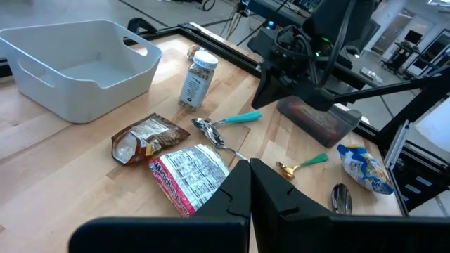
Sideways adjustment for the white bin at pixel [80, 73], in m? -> Left 0.277 meters
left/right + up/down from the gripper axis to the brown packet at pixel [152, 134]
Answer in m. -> Left 0.126 meters; down 0.072 meters
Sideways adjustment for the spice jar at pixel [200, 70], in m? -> Left 0.059 meters
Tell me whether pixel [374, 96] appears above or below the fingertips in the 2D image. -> Above
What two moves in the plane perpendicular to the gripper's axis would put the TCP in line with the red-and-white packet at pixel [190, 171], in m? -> Left 0.056 meters; down 0.089 meters
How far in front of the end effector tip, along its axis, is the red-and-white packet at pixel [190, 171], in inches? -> About 5.9 inches
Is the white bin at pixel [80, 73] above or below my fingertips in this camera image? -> Above
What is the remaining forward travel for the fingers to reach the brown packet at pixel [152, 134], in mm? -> About 228 millimeters
